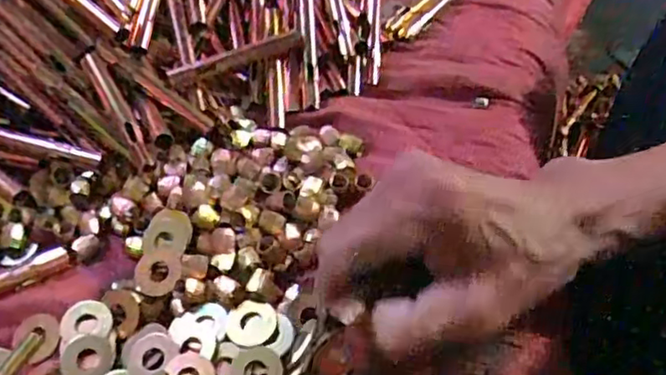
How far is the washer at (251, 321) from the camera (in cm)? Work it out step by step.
Edge pixels: (226, 323), (277, 323)
Real size: about 2.5 cm
Size in the image = 277 - 226 = 51 px
Focal length: about 620 px
Distance = focal length * real size / size in the image = 620 * 2.5 / 51 = 30.4 cm
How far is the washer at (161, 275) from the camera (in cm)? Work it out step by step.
Edge pixels: (133, 272), (182, 272)
Real size: about 2.4 cm
Size in the image = 182 - 133 = 49 px
Distance = focal length * real size / size in the image = 620 * 2.4 / 49 = 30.4 cm
